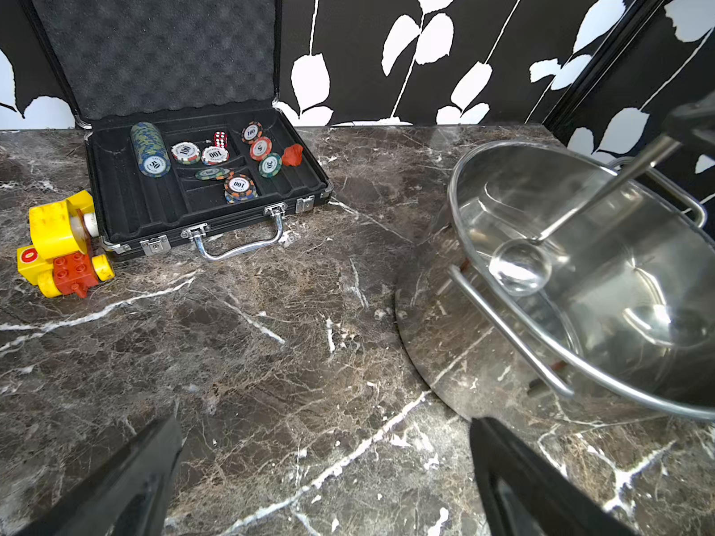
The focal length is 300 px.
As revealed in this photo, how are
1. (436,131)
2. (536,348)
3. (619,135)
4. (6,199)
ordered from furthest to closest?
(619,135), (436,131), (6,199), (536,348)

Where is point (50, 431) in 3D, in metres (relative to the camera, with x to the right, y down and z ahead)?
(-0.263, 0.132, 0.231)

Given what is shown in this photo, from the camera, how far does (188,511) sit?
234mm

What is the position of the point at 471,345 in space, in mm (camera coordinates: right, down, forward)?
(90, 58, 257)

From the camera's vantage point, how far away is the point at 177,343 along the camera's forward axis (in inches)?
11.68

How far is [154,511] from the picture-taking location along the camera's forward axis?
3.07 inches

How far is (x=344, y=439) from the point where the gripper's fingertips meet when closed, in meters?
0.227

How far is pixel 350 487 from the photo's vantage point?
0.908ft

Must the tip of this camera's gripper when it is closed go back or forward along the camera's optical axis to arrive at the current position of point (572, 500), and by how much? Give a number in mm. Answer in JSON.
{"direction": "back", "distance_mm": 28}

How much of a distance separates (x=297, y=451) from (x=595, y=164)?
42.0 cm

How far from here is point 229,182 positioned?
0.398 metres

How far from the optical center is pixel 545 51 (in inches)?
26.54

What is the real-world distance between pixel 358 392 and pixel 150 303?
0.804 ft

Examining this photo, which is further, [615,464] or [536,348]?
[615,464]

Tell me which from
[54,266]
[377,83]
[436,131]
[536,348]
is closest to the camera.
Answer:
[536,348]

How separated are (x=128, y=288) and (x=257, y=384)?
17.9cm

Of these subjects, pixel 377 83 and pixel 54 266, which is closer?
pixel 54 266

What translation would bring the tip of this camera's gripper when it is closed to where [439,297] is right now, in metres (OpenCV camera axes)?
(0.080, -0.024, 0.177)

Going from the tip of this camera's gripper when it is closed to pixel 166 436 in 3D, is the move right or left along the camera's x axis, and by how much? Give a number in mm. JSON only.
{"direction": "left", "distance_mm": 45}

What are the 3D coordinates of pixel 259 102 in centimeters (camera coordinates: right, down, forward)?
(-16.9, -26.5, 48.9)

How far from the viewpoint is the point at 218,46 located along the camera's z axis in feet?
1.321

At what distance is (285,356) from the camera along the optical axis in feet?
1.055

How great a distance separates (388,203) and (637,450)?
407mm

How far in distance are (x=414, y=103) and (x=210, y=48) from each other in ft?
1.366

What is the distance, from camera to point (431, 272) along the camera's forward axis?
0.280m

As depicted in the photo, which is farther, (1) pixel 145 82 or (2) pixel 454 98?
(2) pixel 454 98

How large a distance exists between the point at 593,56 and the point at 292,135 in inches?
28.52
